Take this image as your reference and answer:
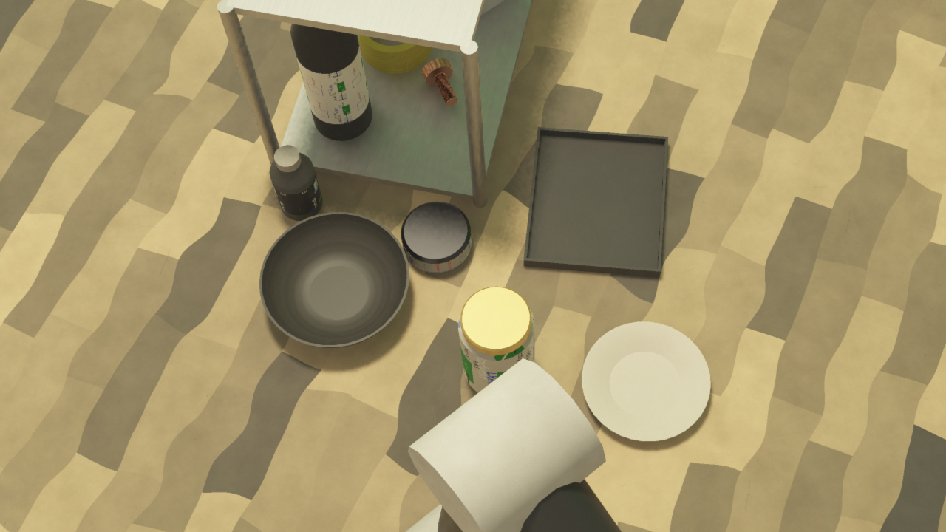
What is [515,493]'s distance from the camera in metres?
0.937

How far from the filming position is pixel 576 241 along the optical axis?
5.417ft

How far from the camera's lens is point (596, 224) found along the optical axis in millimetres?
1661

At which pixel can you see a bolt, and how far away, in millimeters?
(440, 78), 1725 millimeters

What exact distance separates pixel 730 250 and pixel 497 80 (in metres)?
0.375

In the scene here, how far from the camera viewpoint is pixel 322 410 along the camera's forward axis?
5.151 ft

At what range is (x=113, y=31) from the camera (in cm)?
182.4

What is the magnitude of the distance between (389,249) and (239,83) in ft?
1.102

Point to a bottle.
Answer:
(295, 183)

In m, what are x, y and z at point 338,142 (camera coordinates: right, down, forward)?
(-0.171, -0.157, 1.718)

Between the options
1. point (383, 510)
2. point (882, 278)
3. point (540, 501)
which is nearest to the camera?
point (540, 501)

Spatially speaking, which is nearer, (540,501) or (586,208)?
(540,501)

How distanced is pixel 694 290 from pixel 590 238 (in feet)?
0.466

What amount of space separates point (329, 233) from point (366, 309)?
0.108 m

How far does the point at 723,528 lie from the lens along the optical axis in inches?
58.64

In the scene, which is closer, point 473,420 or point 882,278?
point 473,420

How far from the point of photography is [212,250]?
167.0cm

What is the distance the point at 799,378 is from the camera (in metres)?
1.564

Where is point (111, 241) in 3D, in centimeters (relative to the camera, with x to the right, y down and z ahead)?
(-45.1, -3.0, 168.0)
